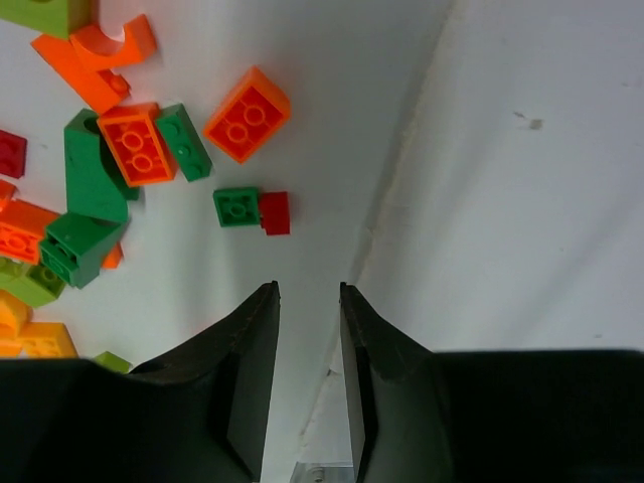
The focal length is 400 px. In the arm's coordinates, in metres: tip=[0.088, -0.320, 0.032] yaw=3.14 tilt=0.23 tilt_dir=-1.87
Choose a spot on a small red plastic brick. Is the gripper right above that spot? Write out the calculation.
Small red plastic brick: at (12, 145)
Going straight down, the gripper lands at: (305, 244)
Offset right in the image ~ -0.096 m
Offset up in the image ~ 0.053 m
Image right, in the arm's axes = (cos(yaw), sin(yaw)) = (cos(3.14), sin(3.14)) = (-1.000, 0.002)
Image up, in the arm's axes = (-sin(yaw), cos(yaw)) = (-0.002, -1.000)
Move = offset right * image right + offset up * image up = -0.096 * (-1.000, 0.002) + 0.053 * (-0.002, -1.000) = (0.096, -0.053) m
Goal = tip + move = (0.088, -0.320) + (0.096, -0.053) = (0.184, -0.373) m
Distance to move = sqrt(0.096**2 + (-0.053)**2) = 0.110 m
Lined up (within 0.02 m)? 0.110 >= 0.02, so no
